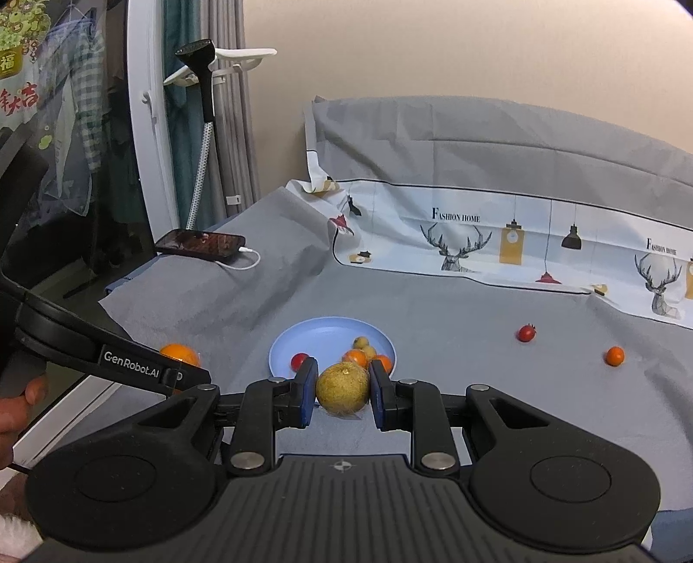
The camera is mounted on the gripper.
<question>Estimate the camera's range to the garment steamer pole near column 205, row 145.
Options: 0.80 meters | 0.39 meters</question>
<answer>0.80 meters</answer>
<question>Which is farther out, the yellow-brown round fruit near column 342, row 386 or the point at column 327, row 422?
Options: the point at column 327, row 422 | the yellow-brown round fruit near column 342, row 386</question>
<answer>the point at column 327, row 422</answer>
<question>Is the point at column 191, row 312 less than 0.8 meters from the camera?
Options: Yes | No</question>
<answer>Yes</answer>
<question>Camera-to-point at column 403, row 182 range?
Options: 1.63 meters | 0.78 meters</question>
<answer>0.78 meters</answer>
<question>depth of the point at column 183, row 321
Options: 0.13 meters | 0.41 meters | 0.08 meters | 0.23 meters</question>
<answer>0.41 meters</answer>
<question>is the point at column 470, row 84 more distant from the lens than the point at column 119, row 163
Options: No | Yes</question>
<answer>No</answer>
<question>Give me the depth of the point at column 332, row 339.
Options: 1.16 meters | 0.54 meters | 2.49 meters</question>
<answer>0.54 meters</answer>
